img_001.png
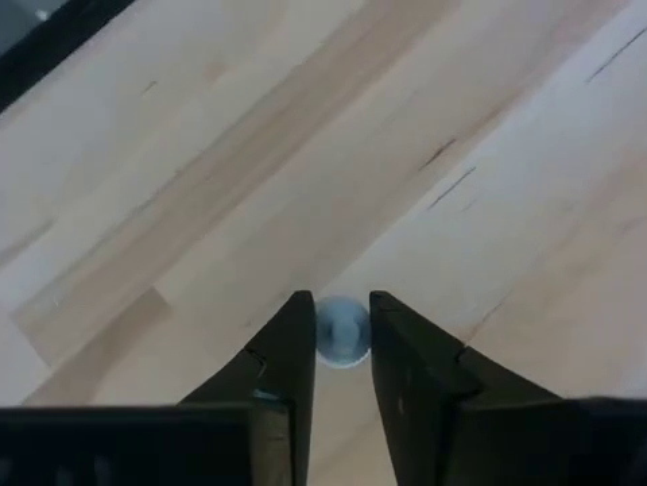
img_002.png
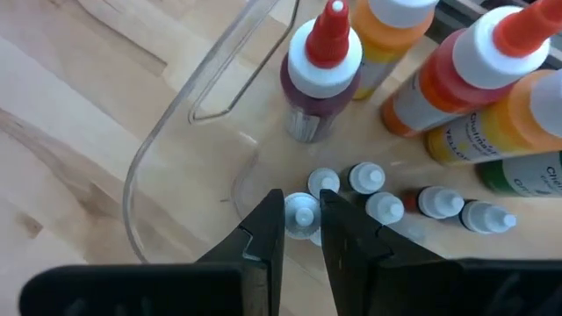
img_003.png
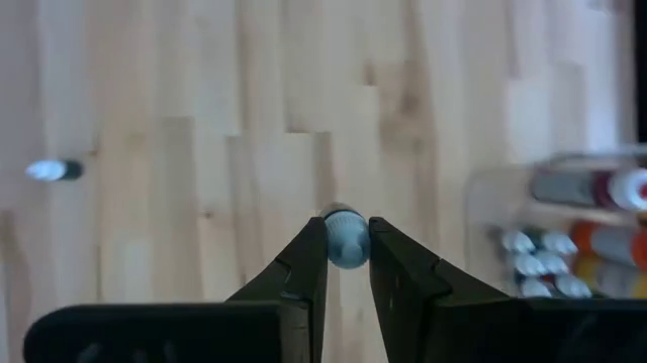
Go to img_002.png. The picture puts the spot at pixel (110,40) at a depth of 8.6 inches.
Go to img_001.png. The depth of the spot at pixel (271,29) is 6.7 inches.
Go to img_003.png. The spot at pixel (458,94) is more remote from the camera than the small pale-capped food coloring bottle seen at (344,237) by 8.8 inches.
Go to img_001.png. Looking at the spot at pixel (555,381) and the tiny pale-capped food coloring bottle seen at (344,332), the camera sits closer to the tiny pale-capped food coloring bottle seen at (344,332).
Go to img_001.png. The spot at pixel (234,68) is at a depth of 6.6 inches.
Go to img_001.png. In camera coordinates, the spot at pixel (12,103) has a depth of 6.6 inches.
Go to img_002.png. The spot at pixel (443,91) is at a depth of 5.2 inches.
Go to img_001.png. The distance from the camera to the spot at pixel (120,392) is 5.9 inches.
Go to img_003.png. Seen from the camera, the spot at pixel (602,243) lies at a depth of 11.9 inches.
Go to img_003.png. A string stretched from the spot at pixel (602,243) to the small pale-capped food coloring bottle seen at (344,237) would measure 12.8 inches.
